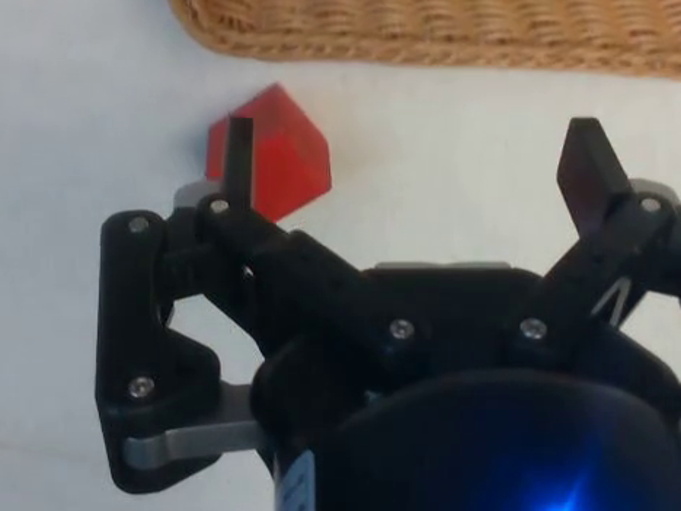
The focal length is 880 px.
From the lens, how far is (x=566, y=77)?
0.493 m

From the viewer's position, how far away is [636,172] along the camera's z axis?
0.538 metres

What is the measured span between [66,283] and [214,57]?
0.640 ft

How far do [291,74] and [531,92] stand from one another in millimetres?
134

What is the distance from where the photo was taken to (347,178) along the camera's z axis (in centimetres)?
53.0

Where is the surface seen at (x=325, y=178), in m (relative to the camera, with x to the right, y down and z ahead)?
(-0.008, -0.041, 0.473)

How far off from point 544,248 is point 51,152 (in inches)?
12.20

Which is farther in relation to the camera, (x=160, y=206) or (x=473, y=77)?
(x=160, y=206)

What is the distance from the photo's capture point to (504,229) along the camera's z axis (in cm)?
56.1

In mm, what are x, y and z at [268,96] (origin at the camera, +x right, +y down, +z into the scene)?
(-39, -87, 482)

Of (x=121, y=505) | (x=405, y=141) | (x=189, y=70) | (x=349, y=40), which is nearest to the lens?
(x=349, y=40)

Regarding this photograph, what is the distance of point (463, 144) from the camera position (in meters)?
0.519

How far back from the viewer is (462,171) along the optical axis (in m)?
0.531

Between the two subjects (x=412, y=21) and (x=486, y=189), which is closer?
(x=412, y=21)

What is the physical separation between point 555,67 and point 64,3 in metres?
0.246

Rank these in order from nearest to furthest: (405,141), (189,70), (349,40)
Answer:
(349,40), (189,70), (405,141)

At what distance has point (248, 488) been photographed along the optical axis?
730 mm

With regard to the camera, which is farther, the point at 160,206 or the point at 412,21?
the point at 160,206

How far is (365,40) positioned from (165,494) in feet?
1.547

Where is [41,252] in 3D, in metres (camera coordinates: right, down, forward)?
(-0.190, -0.002, 0.557)

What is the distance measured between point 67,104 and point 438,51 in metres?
0.214

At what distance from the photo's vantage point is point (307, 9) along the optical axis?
0.407 meters

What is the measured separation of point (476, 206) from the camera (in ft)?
1.799
